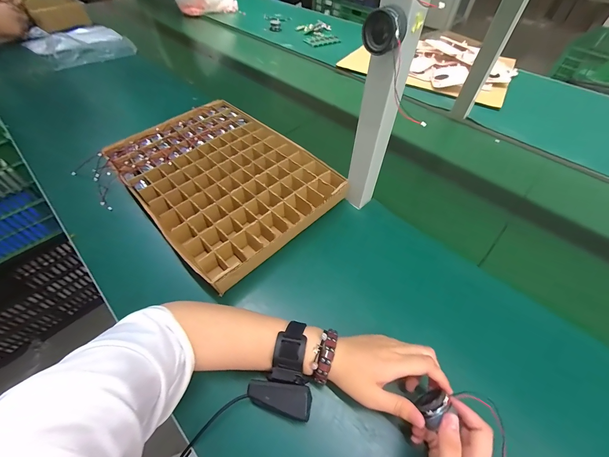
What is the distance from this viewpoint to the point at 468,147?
70.3 cm

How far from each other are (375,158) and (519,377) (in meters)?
0.37

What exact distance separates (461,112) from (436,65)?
238mm

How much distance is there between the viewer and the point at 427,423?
0.26 m

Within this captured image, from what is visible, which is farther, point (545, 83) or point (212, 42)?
point (212, 42)

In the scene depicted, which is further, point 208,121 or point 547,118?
point 547,118

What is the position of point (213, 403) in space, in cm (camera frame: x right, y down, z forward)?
(-10.7, 20.6, 31.2)

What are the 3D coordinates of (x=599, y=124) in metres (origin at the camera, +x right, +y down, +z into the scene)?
(0.787, -0.276, 0.706)

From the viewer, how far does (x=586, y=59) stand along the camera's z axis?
1.77 meters

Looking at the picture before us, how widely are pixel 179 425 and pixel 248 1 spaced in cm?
145.7

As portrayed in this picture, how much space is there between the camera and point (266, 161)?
0.52m

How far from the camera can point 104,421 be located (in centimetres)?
18.5

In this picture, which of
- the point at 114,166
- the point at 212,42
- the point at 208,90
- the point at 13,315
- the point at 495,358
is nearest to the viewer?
the point at 495,358

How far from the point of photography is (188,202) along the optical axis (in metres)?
0.46

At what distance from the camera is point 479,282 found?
0.44 m

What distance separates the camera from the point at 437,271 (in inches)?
18.56

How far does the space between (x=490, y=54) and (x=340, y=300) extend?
23.86 inches

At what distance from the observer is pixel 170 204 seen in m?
0.45

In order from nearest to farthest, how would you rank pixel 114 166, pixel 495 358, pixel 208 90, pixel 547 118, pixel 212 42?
pixel 495 358 < pixel 114 166 < pixel 547 118 < pixel 212 42 < pixel 208 90

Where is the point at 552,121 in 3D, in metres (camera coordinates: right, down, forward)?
(0.682, -0.293, 0.729)

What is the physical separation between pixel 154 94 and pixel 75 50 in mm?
539

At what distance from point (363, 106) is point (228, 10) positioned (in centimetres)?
115.7

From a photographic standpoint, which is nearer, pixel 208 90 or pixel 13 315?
pixel 13 315
